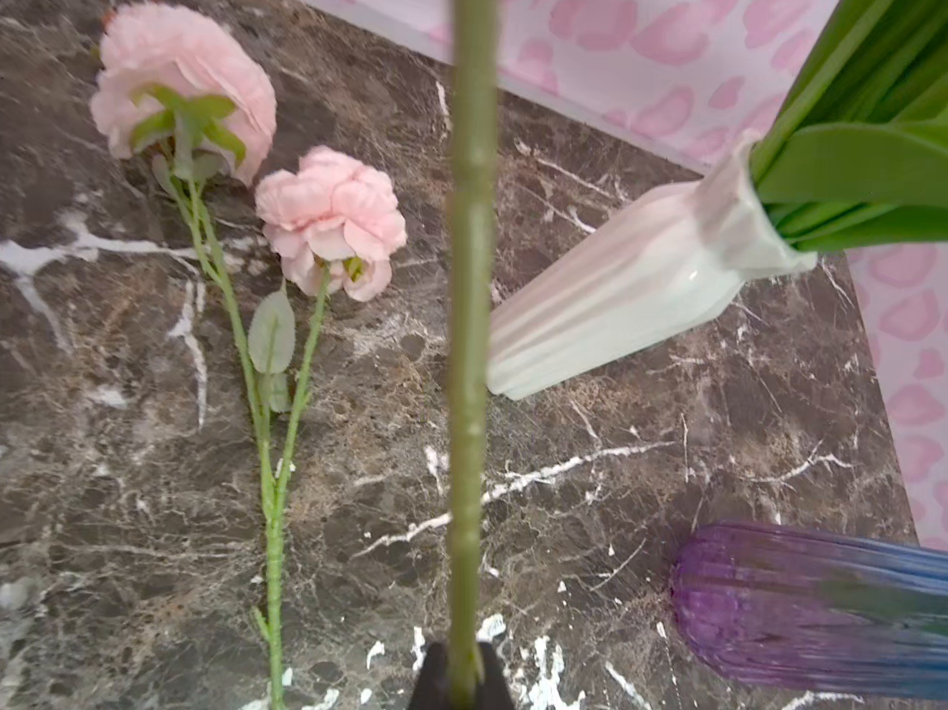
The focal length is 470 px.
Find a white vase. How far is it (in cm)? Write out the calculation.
Position in the image: (627, 291)
Opposite edges: (601, 227), (663, 340)
Apparent span = √((663 − 601)² + (340 − 227)²) = 129 px
Actual span ≈ 5.6 cm
Depth = focal length × actual span / apparent span = 470 × 5.6 / 129 = 20.4 cm
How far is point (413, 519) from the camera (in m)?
0.273
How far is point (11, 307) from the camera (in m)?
0.206
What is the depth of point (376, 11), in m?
0.360
